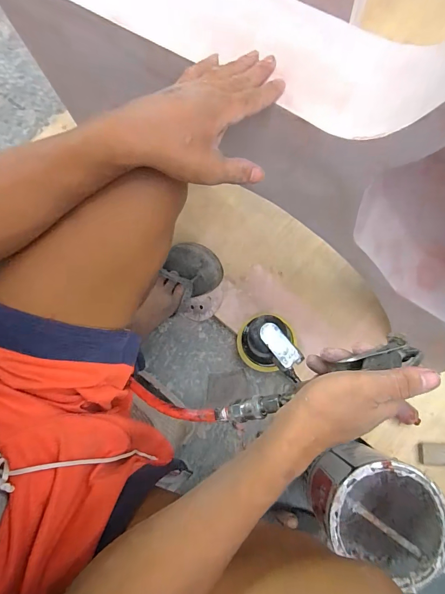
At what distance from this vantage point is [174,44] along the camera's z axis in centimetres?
39.7

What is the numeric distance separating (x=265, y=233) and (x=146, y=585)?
2.204ft

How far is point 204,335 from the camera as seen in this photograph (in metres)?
0.738

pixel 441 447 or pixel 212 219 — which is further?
pixel 212 219

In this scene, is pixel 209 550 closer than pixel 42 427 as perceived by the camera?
Yes

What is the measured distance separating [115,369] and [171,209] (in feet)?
0.669

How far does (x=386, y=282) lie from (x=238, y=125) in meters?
0.293

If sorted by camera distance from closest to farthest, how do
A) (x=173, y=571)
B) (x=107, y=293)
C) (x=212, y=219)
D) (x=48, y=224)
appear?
1. (x=173, y=571)
2. (x=48, y=224)
3. (x=107, y=293)
4. (x=212, y=219)

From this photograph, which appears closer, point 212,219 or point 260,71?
point 260,71

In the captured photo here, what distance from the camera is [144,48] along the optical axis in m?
0.416

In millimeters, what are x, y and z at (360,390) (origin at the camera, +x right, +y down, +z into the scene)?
(107, 74, 248)

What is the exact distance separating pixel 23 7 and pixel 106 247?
0.367 metres

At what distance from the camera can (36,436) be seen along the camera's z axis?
1.167ft

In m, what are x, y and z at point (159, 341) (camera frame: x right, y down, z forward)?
(-0.133, 0.101, 0.737)

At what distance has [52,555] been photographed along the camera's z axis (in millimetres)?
321

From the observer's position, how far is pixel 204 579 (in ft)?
0.794

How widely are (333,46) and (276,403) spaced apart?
38.1cm

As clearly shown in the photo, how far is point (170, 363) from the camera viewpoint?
723mm

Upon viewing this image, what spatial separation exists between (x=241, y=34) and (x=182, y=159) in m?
0.190

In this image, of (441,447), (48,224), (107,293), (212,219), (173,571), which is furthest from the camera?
(212,219)

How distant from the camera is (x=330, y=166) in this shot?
0.381 m

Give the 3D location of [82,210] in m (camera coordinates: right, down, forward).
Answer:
(-0.132, -0.079, 0.346)

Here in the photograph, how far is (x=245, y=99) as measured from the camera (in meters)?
0.329
